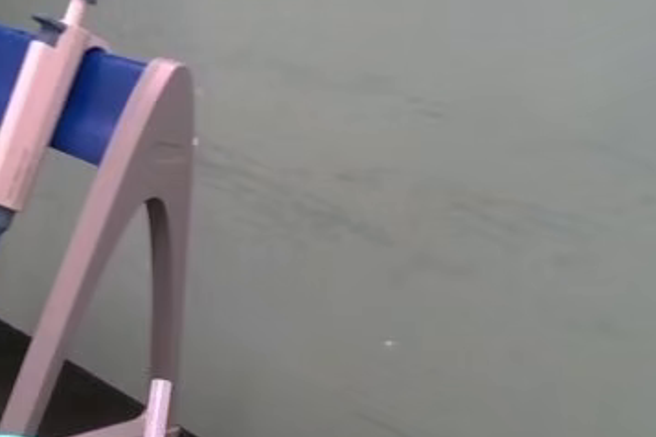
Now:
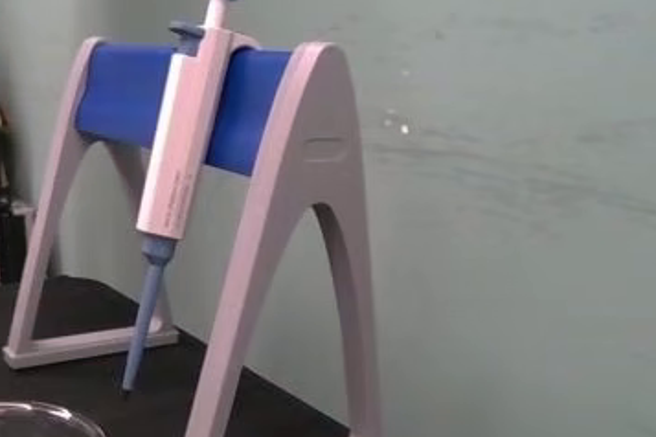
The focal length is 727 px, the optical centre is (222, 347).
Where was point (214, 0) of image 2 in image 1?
[74, 0]
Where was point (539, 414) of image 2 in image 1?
[286, 402]
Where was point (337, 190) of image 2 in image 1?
[171, 189]
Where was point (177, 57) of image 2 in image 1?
[36, 44]
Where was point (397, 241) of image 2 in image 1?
hidden
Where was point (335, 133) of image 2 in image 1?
[176, 140]
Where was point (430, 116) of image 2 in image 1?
[218, 134]
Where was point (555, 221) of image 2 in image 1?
[314, 241]
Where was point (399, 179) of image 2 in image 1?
hidden
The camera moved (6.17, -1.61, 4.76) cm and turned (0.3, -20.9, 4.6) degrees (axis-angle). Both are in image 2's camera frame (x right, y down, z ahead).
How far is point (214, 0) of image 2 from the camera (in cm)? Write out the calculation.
In image 1: (74, 0)
Lens distortion: small
Without the rotation = (74, 0) rotated by (-0.3, 20.9, -4.6) degrees = (315, 11)
Shift in x = 315 − 214 = 101 px
Pixels from centre = 315 − 222 = 93 px
Depth = (focal length × move right − pixels from centre × move ahead) ÷ shift = (727 × 6.17 − 93 × 4.76) ÷ 101 = (4485.59 − 442.68) ÷ 101 = 4042.91 ÷ 101 = 40.0 cm
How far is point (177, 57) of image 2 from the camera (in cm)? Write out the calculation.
In image 1: (36, 44)
Lens distortion: small
Without the rotation = (36, 44) rotated by (-0.3, 20.9, -4.6) degrees = (283, 62)
Shift in x = 283 − 177 = 106 px
Pixels from centre = 283 − 222 = 61 px
Depth = (focal length × move right − pixels from centre × move ahead) ÷ shift = (727 × 6.17 − 61 × 4.76) ÷ 106 = (4485.59 − 290.36) ÷ 106 = 4195.23 ÷ 106 = 39.6 cm
